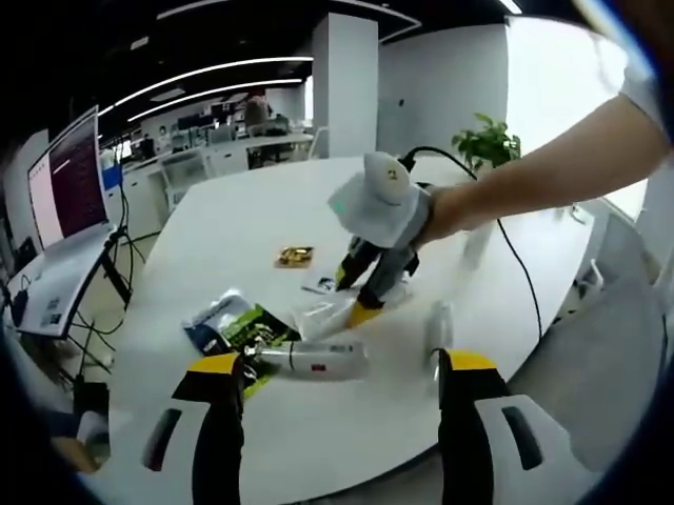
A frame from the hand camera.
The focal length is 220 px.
Estimate how far from the lens the potted plant at 487,142 is. I need it in meters. Return JSON.
Answer:
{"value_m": 0.759}
Estimate how far from the lens the round white desk at 253,221 is. I need it in meters. Return JSON.
Answer:
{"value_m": 0.542}
Estimate how far from the lens point 306,81 is. I need it in meters. Return JSON.
Answer:
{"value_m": 4.224}
